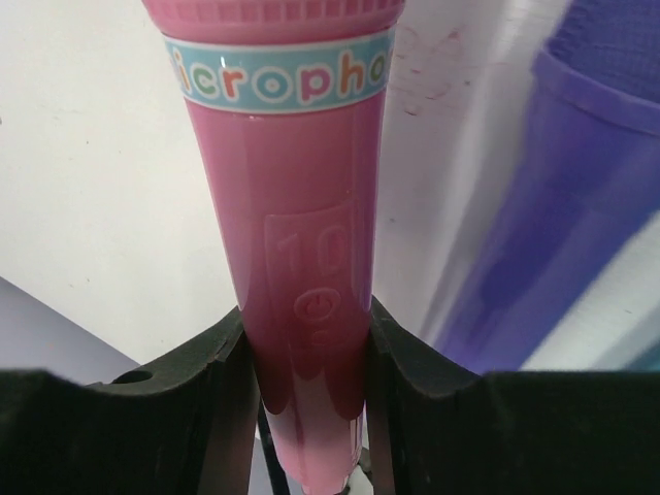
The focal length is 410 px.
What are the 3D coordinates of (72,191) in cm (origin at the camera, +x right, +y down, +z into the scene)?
(-17.7, -4.2, 27.2)

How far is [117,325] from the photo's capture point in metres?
0.368

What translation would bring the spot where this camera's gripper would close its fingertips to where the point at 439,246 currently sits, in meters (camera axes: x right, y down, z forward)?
(0.050, -0.021, 0.017)

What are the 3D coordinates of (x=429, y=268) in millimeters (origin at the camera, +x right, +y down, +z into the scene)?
(42, 7, 174)

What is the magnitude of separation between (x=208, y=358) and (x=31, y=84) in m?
0.236

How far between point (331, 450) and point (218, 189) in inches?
3.78

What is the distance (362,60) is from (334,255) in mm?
38

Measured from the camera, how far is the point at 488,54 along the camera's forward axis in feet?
0.396

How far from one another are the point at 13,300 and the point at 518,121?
0.580m

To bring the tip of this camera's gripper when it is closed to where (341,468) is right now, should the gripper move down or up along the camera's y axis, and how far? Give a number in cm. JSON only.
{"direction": "down", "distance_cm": 5.8}

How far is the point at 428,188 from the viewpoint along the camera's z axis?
0.154m

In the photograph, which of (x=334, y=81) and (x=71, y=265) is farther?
(x=71, y=265)

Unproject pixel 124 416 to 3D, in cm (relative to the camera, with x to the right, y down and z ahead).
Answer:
(-2.4, 1.9, 4.6)

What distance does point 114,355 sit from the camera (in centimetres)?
44.4

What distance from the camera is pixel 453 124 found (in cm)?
13.7

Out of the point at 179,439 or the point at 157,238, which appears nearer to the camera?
the point at 179,439

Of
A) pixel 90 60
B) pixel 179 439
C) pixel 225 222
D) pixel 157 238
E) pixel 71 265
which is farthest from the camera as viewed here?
pixel 71 265

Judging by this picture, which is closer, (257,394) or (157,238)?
(257,394)

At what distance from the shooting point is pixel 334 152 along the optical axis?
0.071 meters

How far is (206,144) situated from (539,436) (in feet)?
0.220

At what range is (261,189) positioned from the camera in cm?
7.3

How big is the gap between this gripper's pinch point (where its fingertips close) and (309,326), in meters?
0.054

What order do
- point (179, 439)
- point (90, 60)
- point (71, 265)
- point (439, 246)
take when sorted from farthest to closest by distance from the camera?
point (71, 265)
point (90, 60)
point (439, 246)
point (179, 439)

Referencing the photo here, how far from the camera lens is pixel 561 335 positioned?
16.2cm

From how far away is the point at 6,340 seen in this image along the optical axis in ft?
1.463

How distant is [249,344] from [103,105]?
6.92 inches

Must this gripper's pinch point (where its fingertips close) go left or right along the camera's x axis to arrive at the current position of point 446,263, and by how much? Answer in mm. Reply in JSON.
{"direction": "right", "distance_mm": 54}
